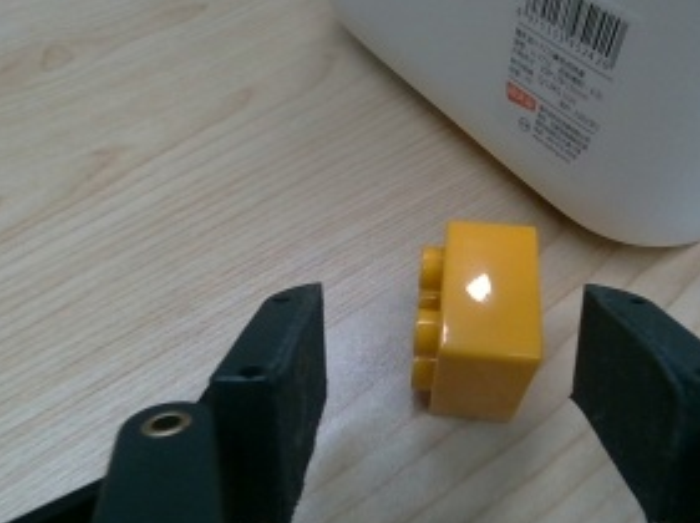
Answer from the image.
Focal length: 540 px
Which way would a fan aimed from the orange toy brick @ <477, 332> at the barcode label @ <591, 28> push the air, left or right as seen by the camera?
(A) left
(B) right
B
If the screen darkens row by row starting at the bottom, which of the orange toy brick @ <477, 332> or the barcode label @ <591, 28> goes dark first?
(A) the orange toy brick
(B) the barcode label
A
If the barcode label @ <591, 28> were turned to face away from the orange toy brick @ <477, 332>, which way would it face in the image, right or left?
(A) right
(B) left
A
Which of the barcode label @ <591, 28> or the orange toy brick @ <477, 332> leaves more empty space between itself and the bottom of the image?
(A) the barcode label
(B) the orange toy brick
A
